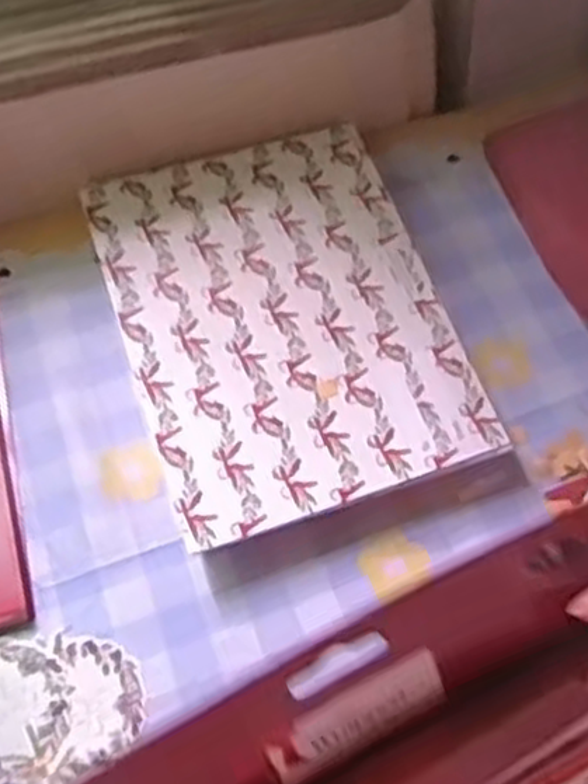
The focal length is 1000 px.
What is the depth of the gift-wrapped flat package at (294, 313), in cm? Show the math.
Edge pixels: (218, 154), (341, 507)
Real size: about 22.0 cm
Apparent size = sqrt((341 - 218)^2 + (507 - 154)^2) = 374 px
Distance from the camera = focal length * real size / apparent size = 1000 * 22.0 / 374 = 58.8 cm
